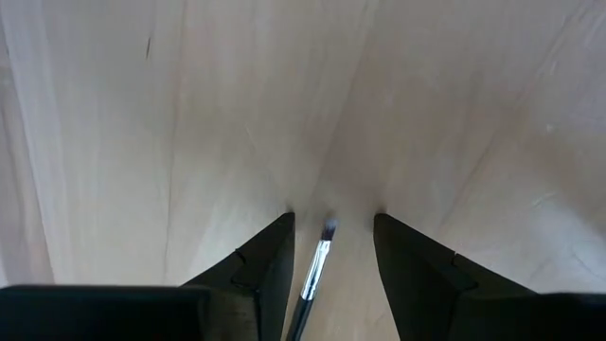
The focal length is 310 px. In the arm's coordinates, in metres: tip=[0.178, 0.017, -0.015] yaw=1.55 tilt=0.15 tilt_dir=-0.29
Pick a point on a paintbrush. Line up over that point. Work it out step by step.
Paintbrush: pixel (315, 267)
Where the gripper would land: (334, 227)
Gap right in the image ≈ -0.007 m
Gap up in the image ≈ -0.018 m
Image right, in the arm's axes = (cos(yaw), sin(yaw)) = (cos(1.55), sin(1.55)) = (0.021, 1.000)
Image up, in the arm's axes = (-sin(yaw), cos(yaw)) = (-1.000, 0.021)
Move = gap right * image right + gap up * image up = -0.007 * (0.021, 1.000) + (-0.018) * (-1.000, 0.021) = (0.018, -0.007) m
Goal = tip + move = (0.178, 0.017) + (0.018, -0.007) = (0.196, 0.010) m
Length of the move = sqrt(0.018^2 + (-0.007)^2) = 0.019 m
Already lined up (within 0.02 m)? 0.019 < 0.02, so yes
